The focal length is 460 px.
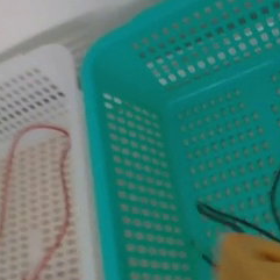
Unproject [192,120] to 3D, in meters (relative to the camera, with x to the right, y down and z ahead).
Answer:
(0.052, -0.021, 0.466)

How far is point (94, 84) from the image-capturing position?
0.412m

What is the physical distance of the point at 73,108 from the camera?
1.354 feet

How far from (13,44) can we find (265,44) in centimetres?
29.1

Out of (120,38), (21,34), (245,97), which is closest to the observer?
(120,38)

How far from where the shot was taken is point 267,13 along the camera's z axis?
0.406 meters

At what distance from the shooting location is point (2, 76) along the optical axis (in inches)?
19.06

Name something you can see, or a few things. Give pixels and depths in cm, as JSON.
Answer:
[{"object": "teal basket", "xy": [129, 151], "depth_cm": 41.2}]

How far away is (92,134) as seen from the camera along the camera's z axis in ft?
1.282

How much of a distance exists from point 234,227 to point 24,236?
23.7 centimetres

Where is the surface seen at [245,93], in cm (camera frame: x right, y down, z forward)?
(10.2, -4.6, 44.9)

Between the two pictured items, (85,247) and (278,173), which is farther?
(278,173)

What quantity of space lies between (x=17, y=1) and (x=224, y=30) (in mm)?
219

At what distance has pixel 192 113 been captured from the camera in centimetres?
46.9

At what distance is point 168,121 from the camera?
0.477 meters

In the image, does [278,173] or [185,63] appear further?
[185,63]

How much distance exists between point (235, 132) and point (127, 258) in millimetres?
163

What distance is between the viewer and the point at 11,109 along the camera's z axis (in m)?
0.525
